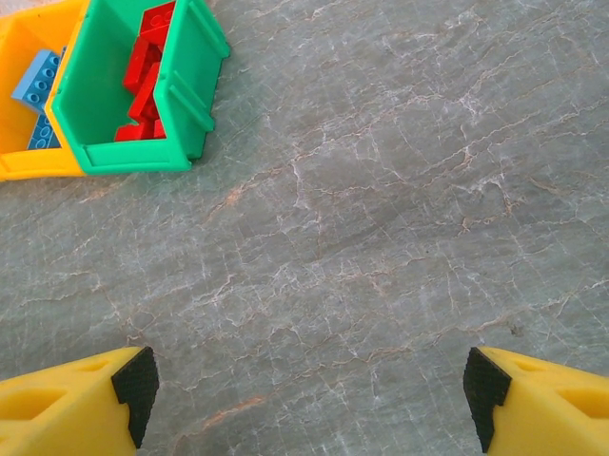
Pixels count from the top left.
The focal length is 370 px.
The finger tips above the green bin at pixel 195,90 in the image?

No.

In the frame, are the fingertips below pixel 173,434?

No.

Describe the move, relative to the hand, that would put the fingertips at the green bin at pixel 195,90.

104 mm to the left, 35 mm up, 292 mm forward.

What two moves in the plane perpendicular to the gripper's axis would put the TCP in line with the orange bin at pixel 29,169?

291 mm to the left, 43 mm down.

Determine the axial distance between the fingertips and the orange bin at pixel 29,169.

301 mm.

